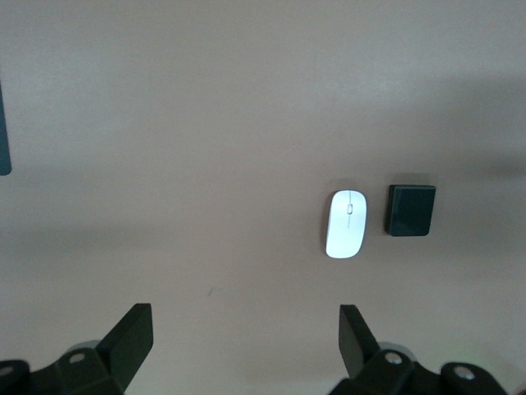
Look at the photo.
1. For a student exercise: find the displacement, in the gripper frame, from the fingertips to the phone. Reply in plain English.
9.6 inches to the right, 0.5 inches up and 14.0 inches forward to reach the phone.
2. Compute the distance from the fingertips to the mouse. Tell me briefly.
About 14.0 inches from the mouse.
